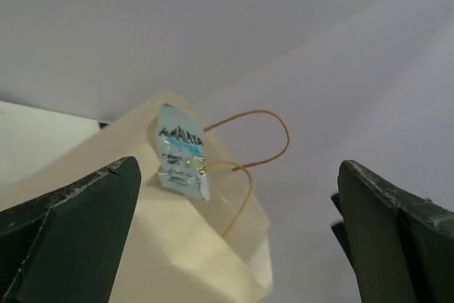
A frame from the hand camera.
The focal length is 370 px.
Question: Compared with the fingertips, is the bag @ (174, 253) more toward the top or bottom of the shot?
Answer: bottom

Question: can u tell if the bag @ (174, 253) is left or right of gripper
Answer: left

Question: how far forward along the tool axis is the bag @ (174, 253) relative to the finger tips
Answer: 6.5 centimetres

